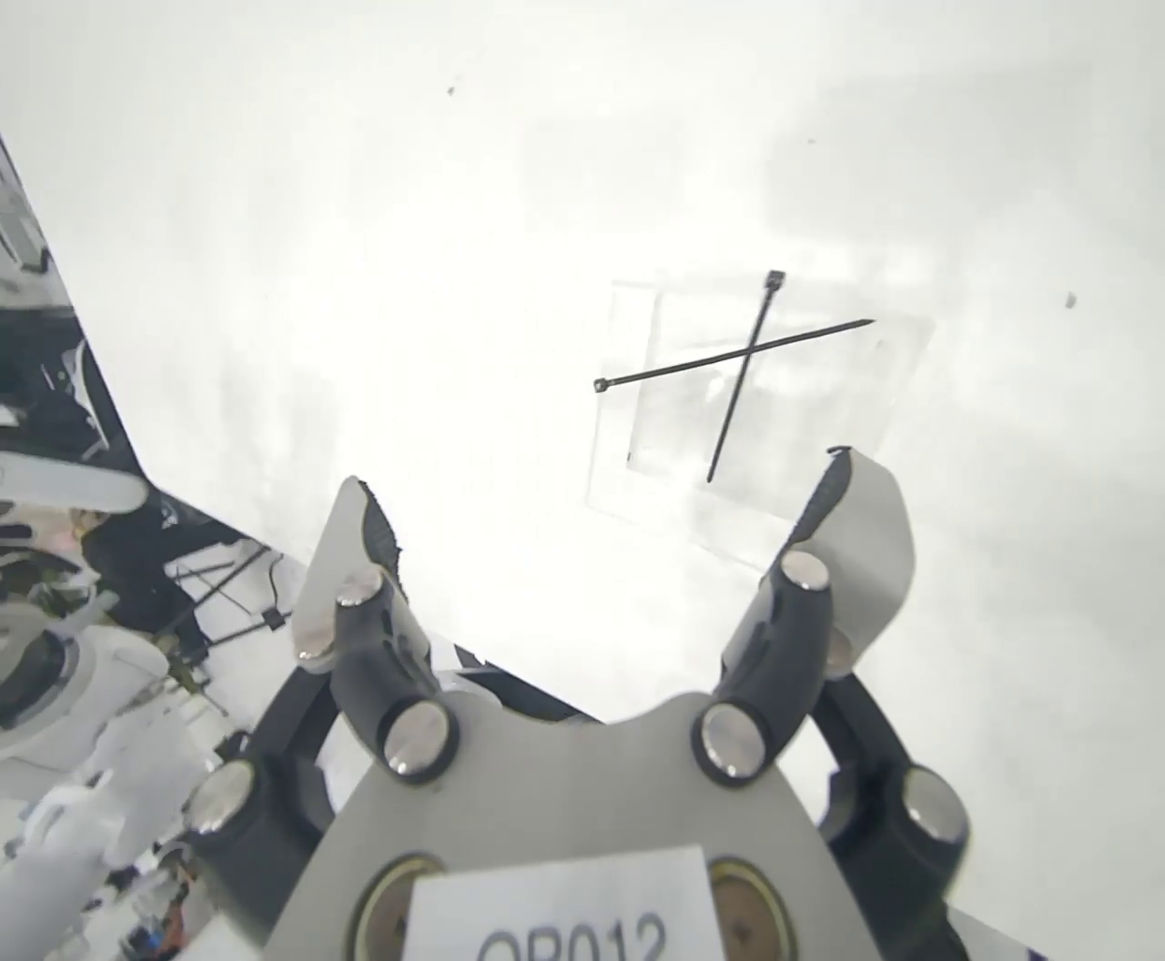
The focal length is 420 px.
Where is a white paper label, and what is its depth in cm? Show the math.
Location: (644, 905)
Edges: (411, 903), (712, 903)
Apparent size = 712 - 411 = 301 px
Actual size ≈ 3.2 cm
Depth = focal length × actual size / apparent size = 420 × 3.2 / 301 = 4.5 cm
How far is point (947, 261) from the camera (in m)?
0.133
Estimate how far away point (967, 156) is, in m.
0.123
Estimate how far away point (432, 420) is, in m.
0.262
